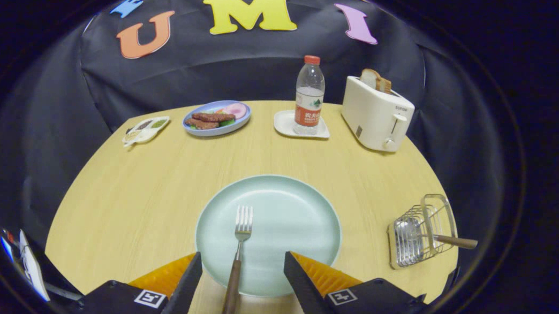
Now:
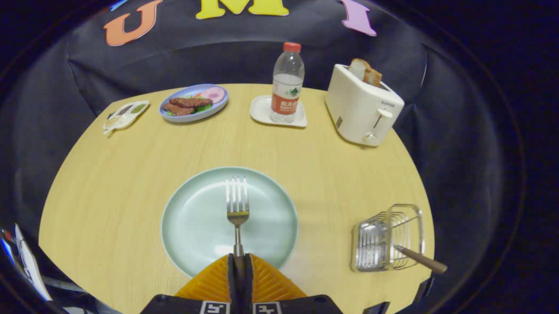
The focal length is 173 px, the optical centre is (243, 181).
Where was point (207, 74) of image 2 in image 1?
[225, 92]
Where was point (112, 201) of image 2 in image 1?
[133, 212]
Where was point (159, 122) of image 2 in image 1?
[183, 136]
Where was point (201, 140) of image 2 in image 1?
[229, 152]
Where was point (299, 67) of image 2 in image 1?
[320, 80]
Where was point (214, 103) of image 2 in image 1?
[237, 118]
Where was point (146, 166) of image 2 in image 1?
[172, 177]
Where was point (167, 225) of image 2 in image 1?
[201, 235]
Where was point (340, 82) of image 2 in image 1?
[356, 92]
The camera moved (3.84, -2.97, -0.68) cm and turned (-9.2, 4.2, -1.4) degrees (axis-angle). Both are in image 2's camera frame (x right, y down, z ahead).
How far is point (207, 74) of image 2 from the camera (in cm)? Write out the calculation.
In image 1: (225, 92)
Lens distortion: too large to triangulate
Estimated depth ≈ 56.7 cm
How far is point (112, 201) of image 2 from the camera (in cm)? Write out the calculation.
In image 1: (133, 212)
Lens distortion: too large to triangulate
Estimated depth ≈ 28.3 cm
